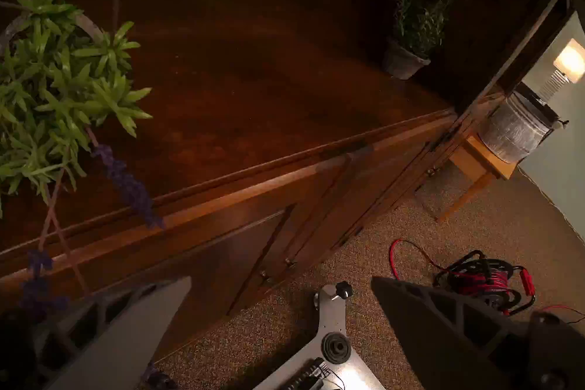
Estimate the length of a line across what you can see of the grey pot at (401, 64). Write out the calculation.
Actual size ≈ 5.5 cm
Edges: (393, 76), (408, 51)
Size in the image = √((408 - 393)² + (76 - 51)²) = 29 px
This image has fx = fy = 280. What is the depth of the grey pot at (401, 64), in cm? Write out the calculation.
Depth = focal length · actual size / size in the image = 280 · 5.5 / 29 = 53.1 cm
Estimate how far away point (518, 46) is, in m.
0.457
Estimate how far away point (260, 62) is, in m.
0.403
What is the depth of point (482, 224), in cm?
173.6
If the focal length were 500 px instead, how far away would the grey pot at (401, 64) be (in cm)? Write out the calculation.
Depth = focal length · actual size / size in the image = 500 · 5.5 / 29 = 94.8 cm
